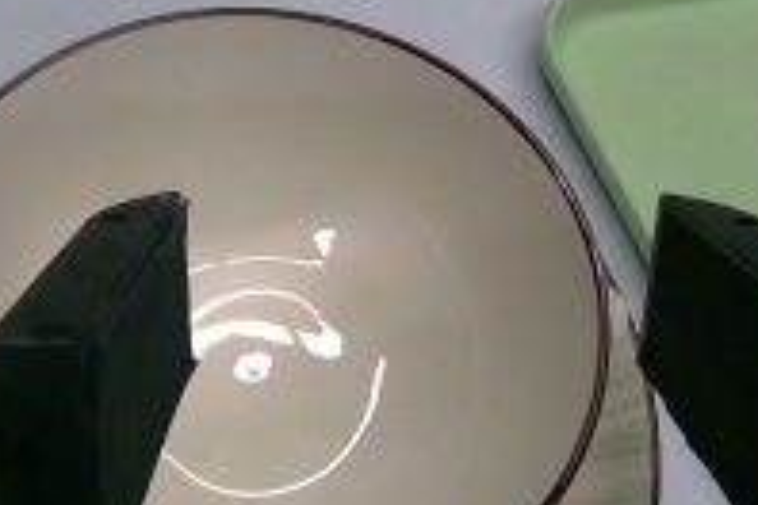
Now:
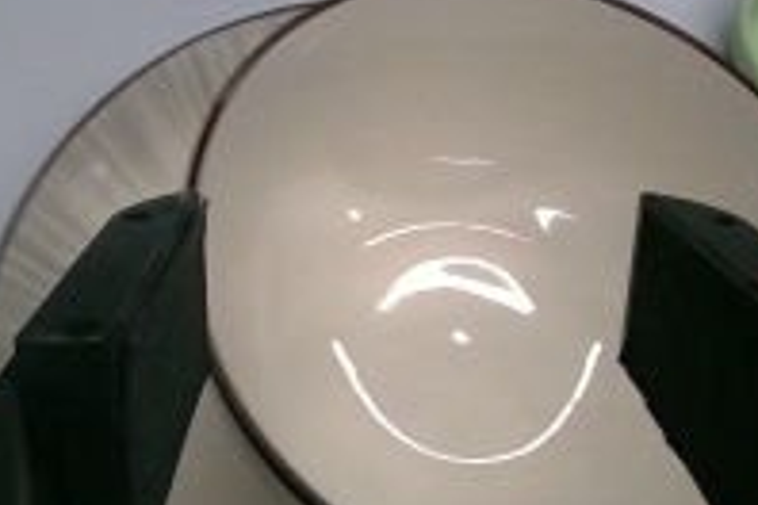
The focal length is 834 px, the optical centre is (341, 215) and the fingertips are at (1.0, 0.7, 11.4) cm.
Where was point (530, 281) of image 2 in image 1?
[321, 306]
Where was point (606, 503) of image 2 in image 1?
out of view
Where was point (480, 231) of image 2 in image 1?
[268, 262]
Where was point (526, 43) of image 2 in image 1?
[274, 76]
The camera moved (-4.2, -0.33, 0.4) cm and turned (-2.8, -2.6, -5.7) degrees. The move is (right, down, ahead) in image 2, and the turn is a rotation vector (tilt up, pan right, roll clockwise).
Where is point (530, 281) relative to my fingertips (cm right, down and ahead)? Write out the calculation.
In image 1: (321, 306)
Lens distortion: small
Without the rotation = (321, 306) rotated by (2.8, 2.6, 5.7) degrees = (352, 264)
Parallax in x = 352 - 530 = -178 px
Pixels from centre = 352 - 341 = 11 px
Depth = (focal length × move right - pixels from centre × move ahead) / parallax = (834 × (-4.2) - 11 × 0.4) / (-178) = (-3502.8 - 4.4) / (-178) = -3507.2 / (-178) = 19.7 cm
Right of the camera = (x - centre x) × depth / focal length = (530 - 341) × 19.7 / 834 = 4.5 cm
Down from the camera = (y - centre y) × depth / focal length = (281 - 215) × 19.7 / 834 = 1.6 cm
Offset = (right, down, depth) - fingertips = (4.5, 1.6, 19.7) - (1.0, 0.7, 11.4) = (3.5, 0.9, 8.3) cm
Between the fingers? no
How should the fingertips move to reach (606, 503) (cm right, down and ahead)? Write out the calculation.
In image 1: out of view, so can't triangulate
Depth by eye ≈ 16.1 cm
Right of the camera = (x - centre x) × depth / focal length = (606 - 341) × 16.1 / 834 = 5.1 cm
Down from the camera = (y - centre y) × depth / focal length = (503 - 215) × 16.1 / 834 = 5.6 cm
Offset = (right, down, depth) - fingertips = (5.1, 5.6, 16.1) - (1.0, 0.7, 11.4) = (4.1, 4.9, 4.7) cm
Between the fingers? no
